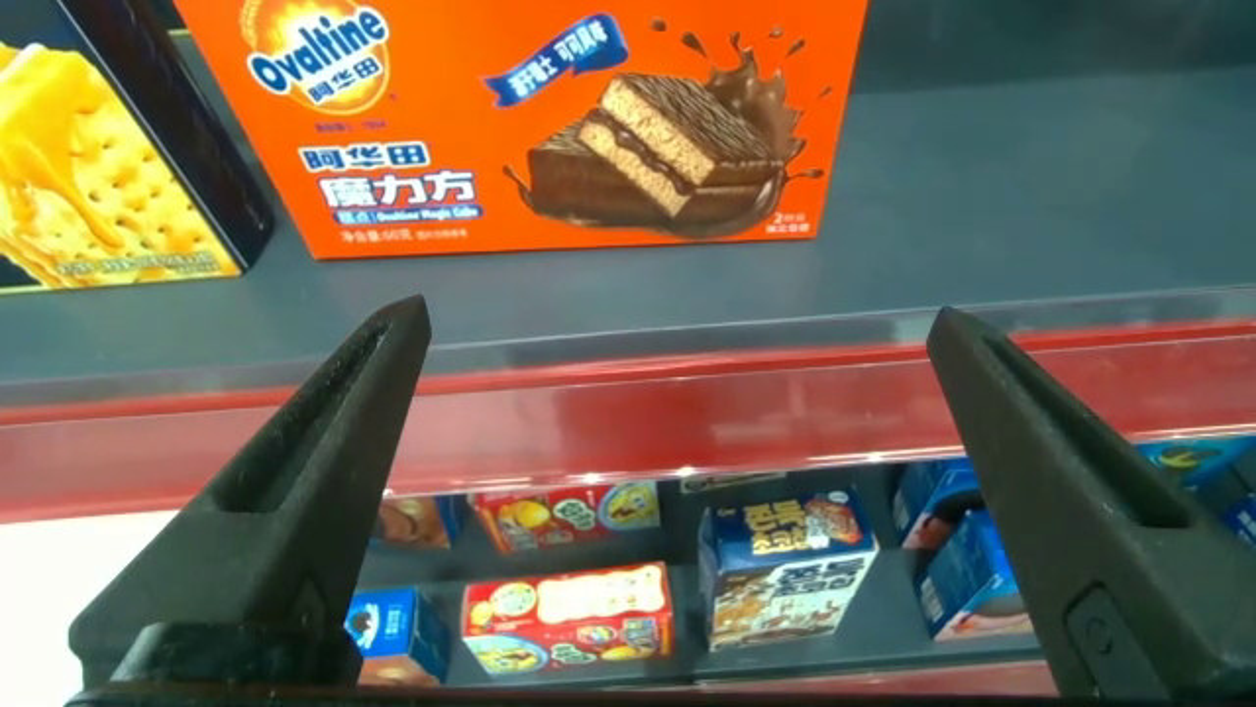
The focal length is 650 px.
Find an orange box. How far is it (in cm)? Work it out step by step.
Location: (570, 118)
Endpoints: (244, 129), (838, 129)
Size in the image = 838 − 244 = 594 px
True size ≈ 16.6 cm
Depth = focal length × true size ÷ size in the image = 650 × 16.6 ÷ 594 = 18.2 cm
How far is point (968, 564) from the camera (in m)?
0.426
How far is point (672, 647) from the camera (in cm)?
46.3
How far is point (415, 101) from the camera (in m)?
0.172
